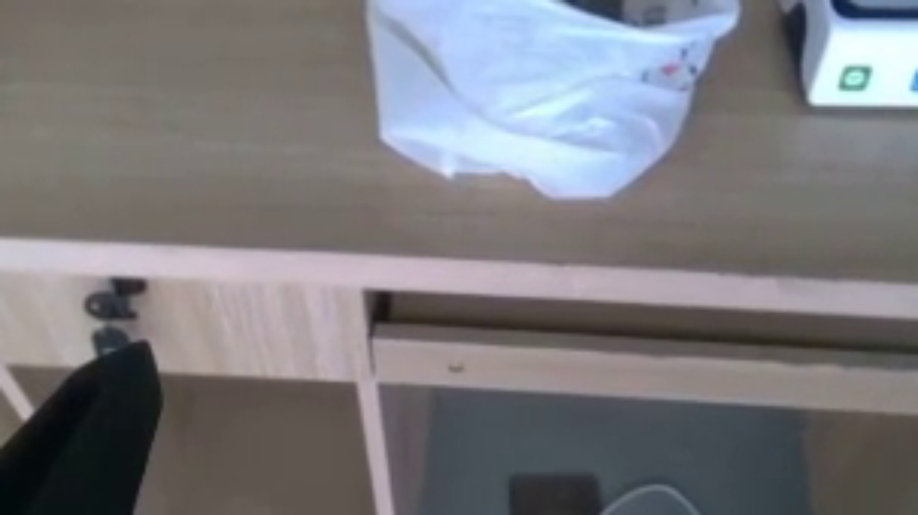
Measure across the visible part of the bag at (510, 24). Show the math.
Actual size: about 20.4 cm
Edge pixels: (371, 24), (734, 24)
Size in the image = 734 - 371 = 363 px
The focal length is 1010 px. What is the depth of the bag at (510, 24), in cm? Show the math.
Depth = focal length * actual size / size in the image = 1010 * 20.4 / 363 = 56.8 cm
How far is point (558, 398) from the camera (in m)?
1.321
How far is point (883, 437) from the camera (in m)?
1.026
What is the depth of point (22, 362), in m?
0.682
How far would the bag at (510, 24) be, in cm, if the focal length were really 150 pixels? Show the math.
Depth = focal length * actual size / size in the image = 150 * 20.4 / 363 = 8.4 cm
